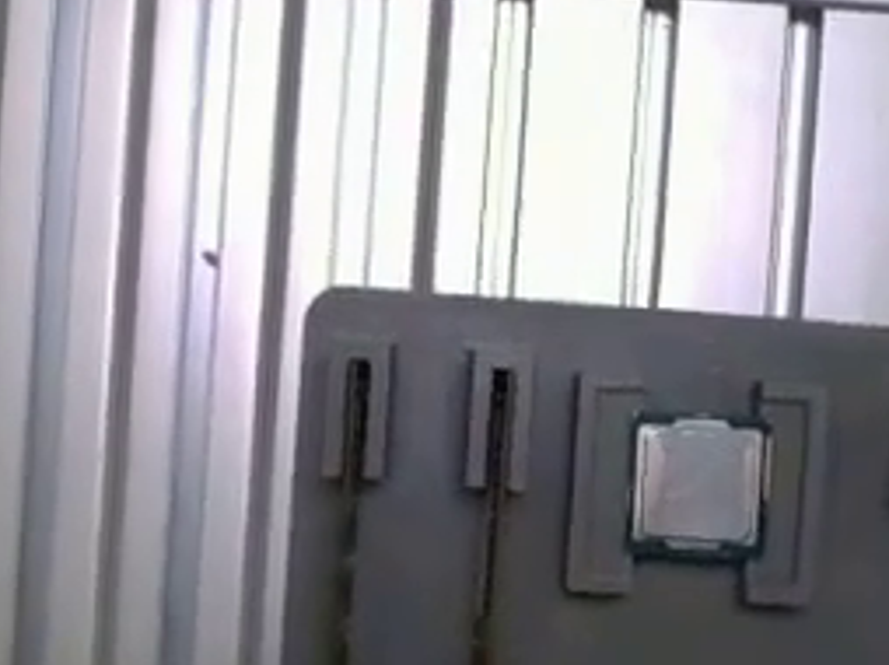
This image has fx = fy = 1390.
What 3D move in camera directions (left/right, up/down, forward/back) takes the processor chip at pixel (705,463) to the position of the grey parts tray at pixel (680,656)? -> 0.4 cm left, 5.1 cm down and 1.2 cm forward
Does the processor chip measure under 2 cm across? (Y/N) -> N
